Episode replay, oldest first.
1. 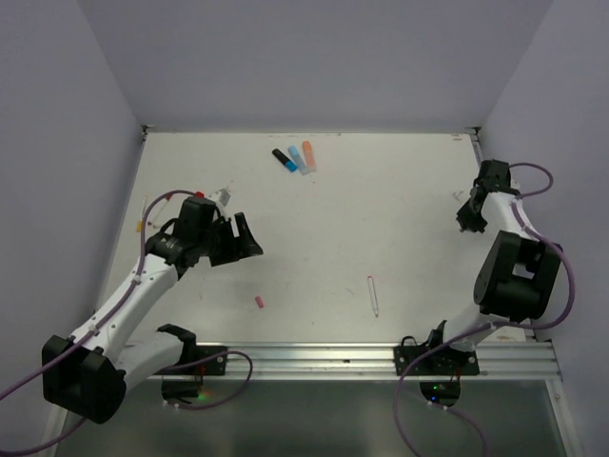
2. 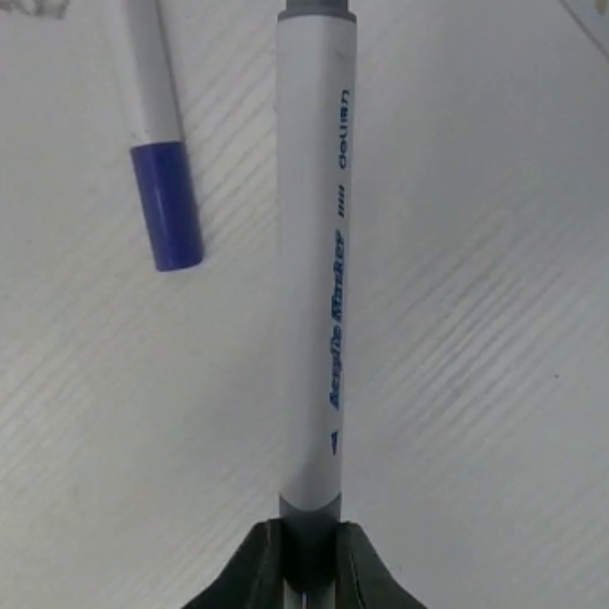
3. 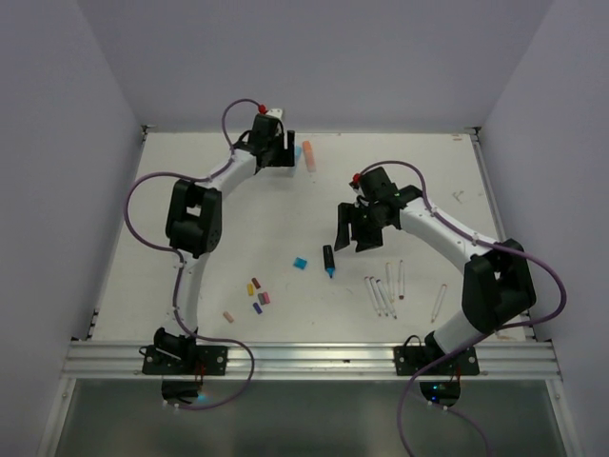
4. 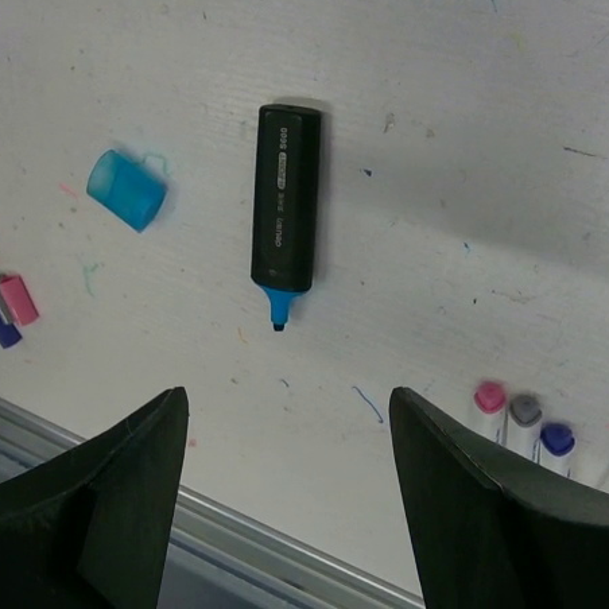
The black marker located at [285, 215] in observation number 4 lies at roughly 20.9 cm from the camera.
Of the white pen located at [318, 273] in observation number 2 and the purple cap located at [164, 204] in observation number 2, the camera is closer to the white pen.
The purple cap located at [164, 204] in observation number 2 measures 1.4 cm across.
